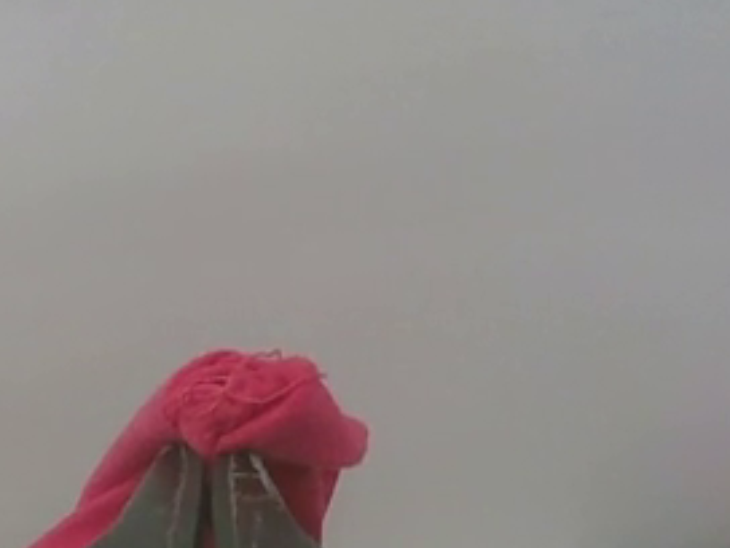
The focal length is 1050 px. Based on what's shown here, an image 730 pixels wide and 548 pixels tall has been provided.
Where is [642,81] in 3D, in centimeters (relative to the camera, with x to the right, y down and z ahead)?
(13.7, -9.5, 54.4)

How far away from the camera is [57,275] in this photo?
0.647m

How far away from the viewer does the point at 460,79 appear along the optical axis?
549mm

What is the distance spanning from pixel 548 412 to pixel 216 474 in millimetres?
571

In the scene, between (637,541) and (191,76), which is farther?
(637,541)

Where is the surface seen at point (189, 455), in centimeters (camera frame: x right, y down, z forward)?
(-2.3, 2.3, 13.2)

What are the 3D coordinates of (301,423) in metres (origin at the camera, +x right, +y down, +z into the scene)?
(-0.009, 0.020, 0.139)

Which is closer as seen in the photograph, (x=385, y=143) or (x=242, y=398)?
(x=242, y=398)

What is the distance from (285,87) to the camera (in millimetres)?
560

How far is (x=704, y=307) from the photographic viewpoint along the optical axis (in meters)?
0.622

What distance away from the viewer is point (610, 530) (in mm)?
734

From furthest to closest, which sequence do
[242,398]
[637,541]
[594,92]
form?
[637,541], [594,92], [242,398]

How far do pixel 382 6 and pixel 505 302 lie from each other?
0.195m

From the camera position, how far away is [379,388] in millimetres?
678

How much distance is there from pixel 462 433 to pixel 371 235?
0.536 feet

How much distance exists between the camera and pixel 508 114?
55.9 centimetres

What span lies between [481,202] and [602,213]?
0.065 metres

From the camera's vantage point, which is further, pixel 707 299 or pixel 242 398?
pixel 707 299

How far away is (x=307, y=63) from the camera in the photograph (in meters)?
0.550

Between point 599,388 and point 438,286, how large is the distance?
124 mm

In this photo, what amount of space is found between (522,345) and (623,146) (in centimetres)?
14.3

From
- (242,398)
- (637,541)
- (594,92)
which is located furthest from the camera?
(637,541)

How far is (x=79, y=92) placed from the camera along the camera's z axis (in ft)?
1.874
